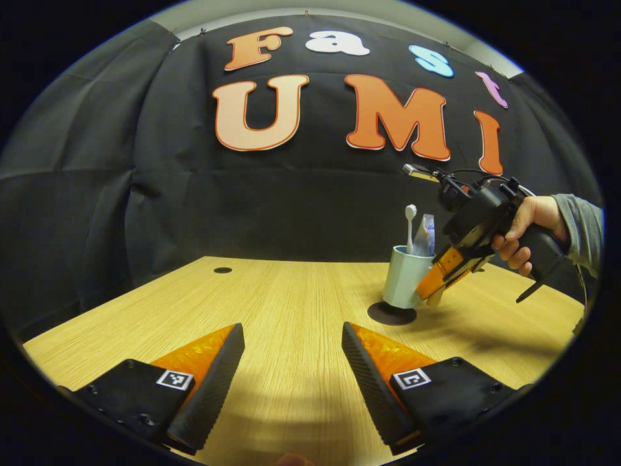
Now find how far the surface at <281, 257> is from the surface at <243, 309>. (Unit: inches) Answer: The surface at <243, 309> and the surface at <281, 257> sit about 12 in from each other.
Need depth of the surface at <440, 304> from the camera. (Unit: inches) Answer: In this image, the depth of the surface at <440, 304> is roughly 15 in.
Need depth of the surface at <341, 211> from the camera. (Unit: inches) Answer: The range from the camera to the surface at <341, 211> is 25 in.
